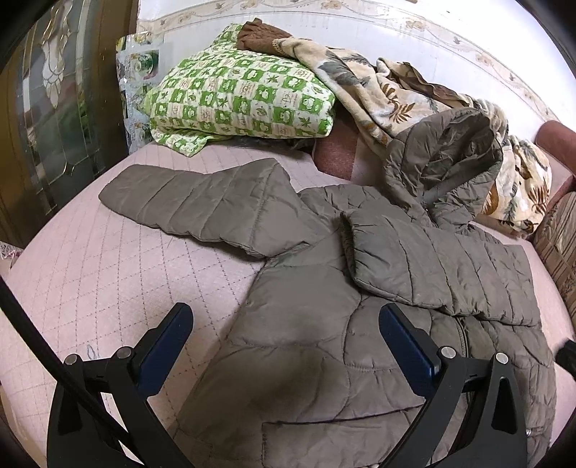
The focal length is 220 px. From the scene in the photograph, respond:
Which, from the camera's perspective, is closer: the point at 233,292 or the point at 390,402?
the point at 390,402

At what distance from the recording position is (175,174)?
1.254 ft

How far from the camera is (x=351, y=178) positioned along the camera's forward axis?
0.52 metres

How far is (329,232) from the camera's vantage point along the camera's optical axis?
0.923 ft

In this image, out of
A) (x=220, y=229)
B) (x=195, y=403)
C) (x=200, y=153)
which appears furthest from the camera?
(x=200, y=153)

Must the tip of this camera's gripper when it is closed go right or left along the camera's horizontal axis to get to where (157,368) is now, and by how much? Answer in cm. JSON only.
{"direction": "left", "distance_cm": 5.1}

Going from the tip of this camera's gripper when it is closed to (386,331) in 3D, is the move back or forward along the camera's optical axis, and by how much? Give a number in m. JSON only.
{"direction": "back", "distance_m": 0.034}

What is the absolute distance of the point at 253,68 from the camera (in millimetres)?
376

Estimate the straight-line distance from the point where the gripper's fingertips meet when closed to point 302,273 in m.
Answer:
0.10

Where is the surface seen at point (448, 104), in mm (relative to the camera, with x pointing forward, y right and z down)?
(410, 459, -385)

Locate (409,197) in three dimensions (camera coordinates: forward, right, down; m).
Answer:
(0.350, 0.220, -0.077)

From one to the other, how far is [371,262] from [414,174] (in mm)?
251

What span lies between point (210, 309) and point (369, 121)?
1.479 ft

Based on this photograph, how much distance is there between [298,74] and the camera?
0.36 metres

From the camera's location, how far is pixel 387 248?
223 mm

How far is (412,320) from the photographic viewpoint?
0.19 metres

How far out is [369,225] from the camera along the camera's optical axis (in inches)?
9.36

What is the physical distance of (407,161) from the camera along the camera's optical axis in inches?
13.17

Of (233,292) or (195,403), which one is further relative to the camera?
(233,292)

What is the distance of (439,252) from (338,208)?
16.9 centimetres

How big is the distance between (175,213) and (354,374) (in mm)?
299

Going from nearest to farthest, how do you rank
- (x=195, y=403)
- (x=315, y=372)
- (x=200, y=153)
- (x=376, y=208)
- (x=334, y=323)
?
(x=195, y=403) < (x=315, y=372) < (x=334, y=323) < (x=376, y=208) < (x=200, y=153)

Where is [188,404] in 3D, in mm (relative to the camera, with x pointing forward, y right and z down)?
(119, -73, 122)

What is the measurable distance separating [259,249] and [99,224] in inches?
12.01

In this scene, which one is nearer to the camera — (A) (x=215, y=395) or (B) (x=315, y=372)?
(A) (x=215, y=395)

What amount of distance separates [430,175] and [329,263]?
0.37m

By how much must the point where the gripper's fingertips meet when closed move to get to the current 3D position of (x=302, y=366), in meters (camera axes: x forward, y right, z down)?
(0.022, 0.013, 0.064)
